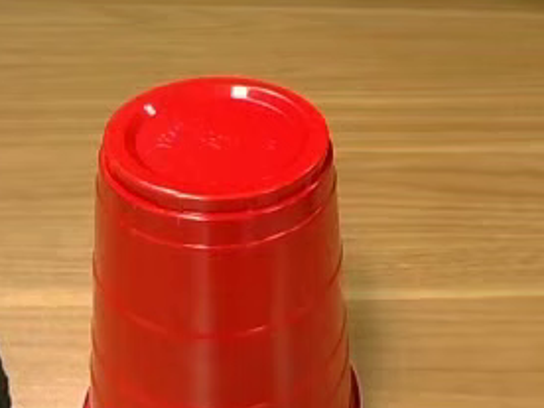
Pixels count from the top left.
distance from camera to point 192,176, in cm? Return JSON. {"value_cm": 20.3}
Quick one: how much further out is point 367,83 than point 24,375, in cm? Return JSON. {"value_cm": 17.4}
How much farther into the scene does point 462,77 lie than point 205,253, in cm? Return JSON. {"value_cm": 27.1}
